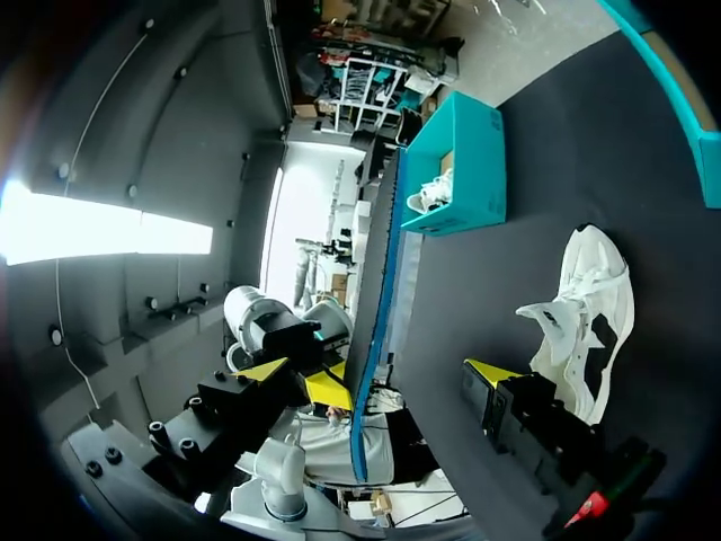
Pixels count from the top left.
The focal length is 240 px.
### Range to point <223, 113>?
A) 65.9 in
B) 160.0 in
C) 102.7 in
C

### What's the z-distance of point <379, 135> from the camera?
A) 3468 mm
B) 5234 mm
A

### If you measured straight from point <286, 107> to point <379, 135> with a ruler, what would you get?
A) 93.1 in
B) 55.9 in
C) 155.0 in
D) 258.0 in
A

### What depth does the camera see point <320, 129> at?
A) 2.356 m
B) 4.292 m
B

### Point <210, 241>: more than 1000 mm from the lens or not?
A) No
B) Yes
B

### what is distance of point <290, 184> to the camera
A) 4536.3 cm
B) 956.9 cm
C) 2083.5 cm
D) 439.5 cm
D

